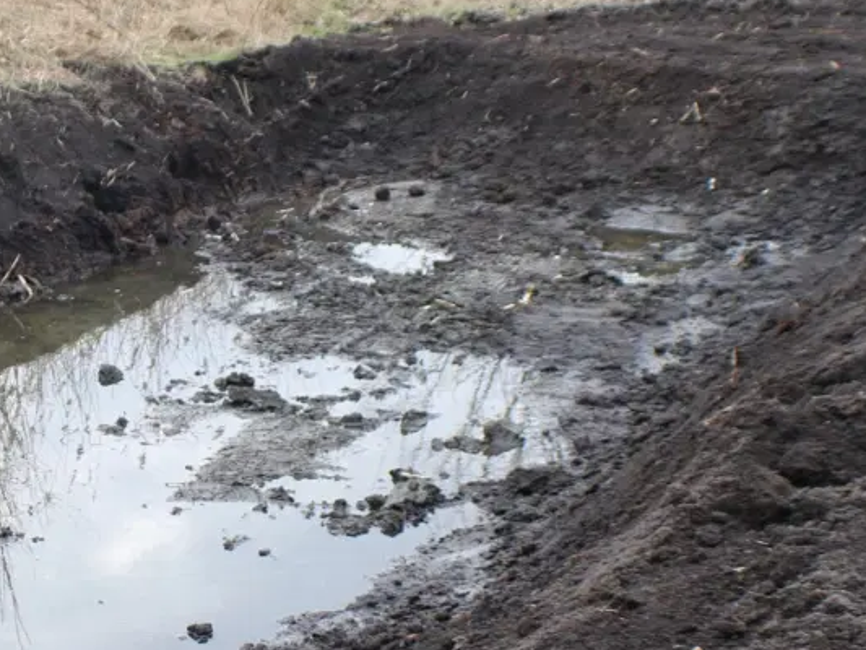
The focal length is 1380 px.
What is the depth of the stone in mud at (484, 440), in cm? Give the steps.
Edges: (434, 449), (511, 423)
True size ≈ 33.4 cm
Size in the image = √((511 - 434)² + (449 - 423)²) = 81 px
Depth = focal length · true size / size in the image = 1380 · 33.4 / 81 = 569.0 cm
